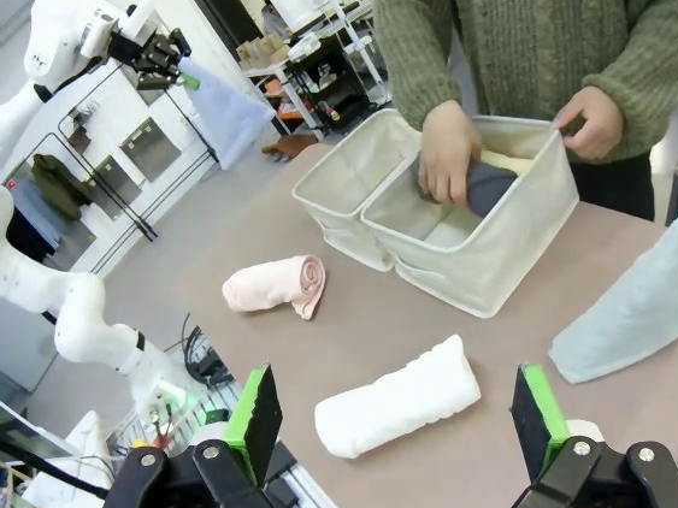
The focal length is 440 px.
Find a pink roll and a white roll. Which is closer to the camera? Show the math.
Pink roll: at (295, 281), depth ≈ 76.3 cm
White roll: at (435, 387), depth ≈ 50.1 cm
Depths: 50.1 < 76.3
Closer to the camera: white roll
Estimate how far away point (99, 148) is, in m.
3.426
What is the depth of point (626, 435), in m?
0.419
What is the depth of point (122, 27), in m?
0.505
